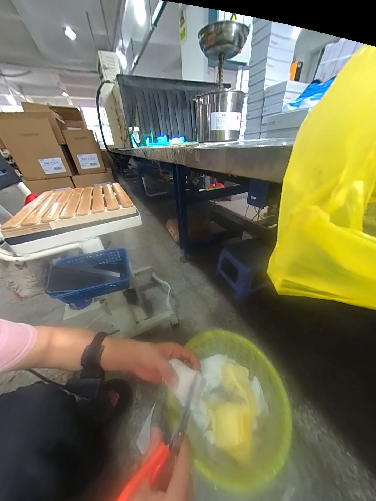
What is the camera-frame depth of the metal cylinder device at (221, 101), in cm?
48.5
